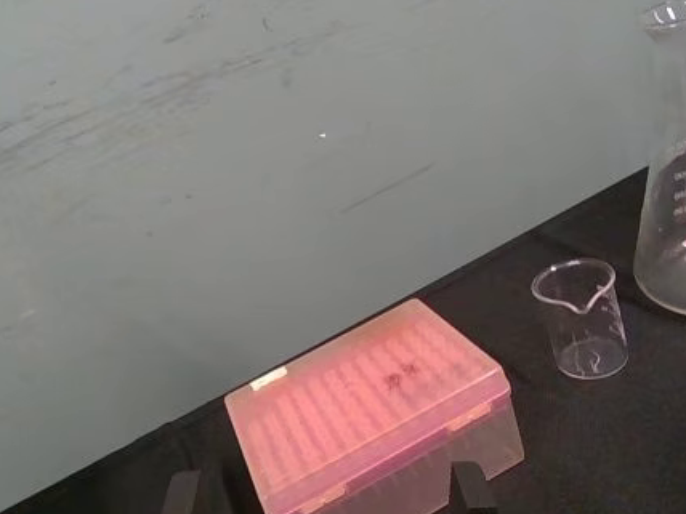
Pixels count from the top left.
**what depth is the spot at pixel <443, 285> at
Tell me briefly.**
17.5 inches or so.

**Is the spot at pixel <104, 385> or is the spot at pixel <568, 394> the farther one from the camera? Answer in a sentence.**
The spot at pixel <104, 385> is further away.

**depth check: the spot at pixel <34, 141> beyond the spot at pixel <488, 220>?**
no

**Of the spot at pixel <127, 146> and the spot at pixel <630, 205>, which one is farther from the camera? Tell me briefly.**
The spot at pixel <127, 146>, I'd say.

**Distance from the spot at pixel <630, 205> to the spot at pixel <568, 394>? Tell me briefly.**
Somewhere around 7.4 inches.

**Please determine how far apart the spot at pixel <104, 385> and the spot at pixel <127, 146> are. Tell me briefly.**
~9.6 inches

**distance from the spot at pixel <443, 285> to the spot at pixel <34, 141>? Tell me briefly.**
Best guess: 14.8 inches.

